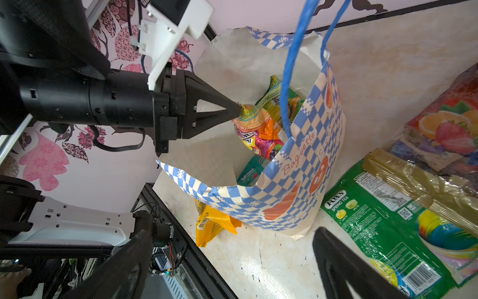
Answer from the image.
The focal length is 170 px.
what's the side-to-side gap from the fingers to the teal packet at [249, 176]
41 millimetres right
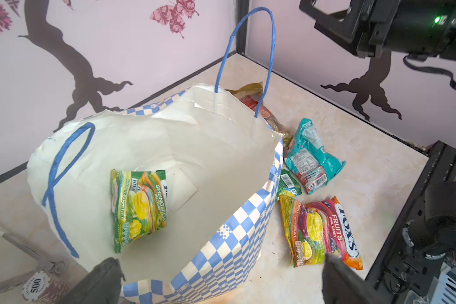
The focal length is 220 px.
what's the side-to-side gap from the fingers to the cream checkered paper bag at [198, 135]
37 millimetres left
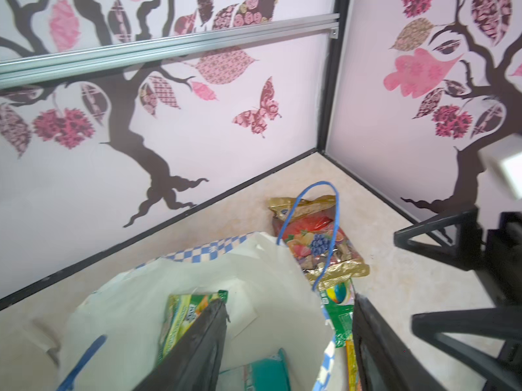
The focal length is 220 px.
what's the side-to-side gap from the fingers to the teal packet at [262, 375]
42 millimetres left
